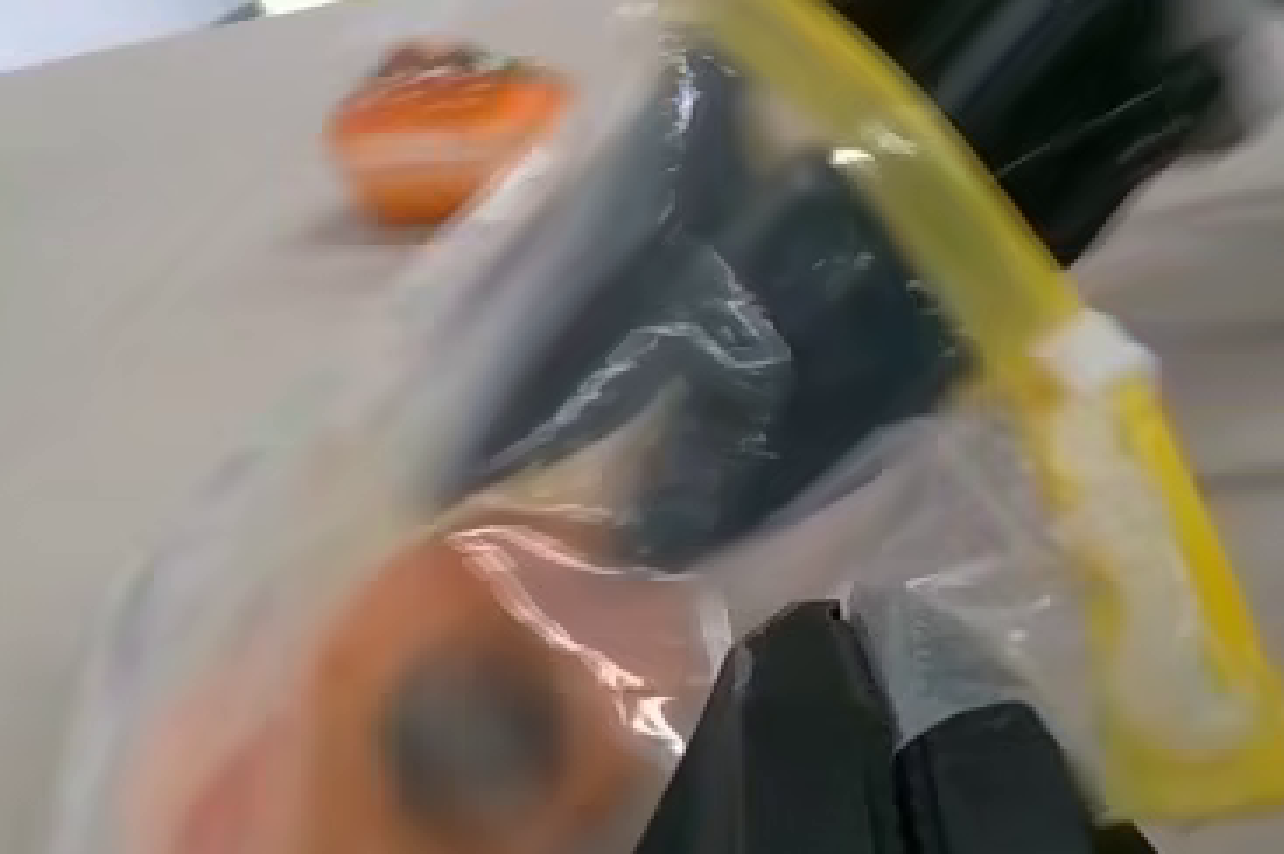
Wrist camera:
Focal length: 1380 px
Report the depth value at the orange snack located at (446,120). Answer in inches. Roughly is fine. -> ~15 in
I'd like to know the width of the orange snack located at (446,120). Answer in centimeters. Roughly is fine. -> ~6 cm
